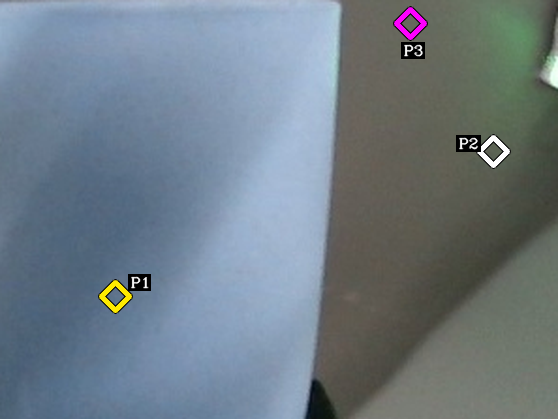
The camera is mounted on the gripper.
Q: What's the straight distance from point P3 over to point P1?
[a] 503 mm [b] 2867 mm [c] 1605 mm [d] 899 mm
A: a
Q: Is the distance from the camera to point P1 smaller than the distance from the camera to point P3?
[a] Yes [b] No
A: a
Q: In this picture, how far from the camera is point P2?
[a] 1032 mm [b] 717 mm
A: b
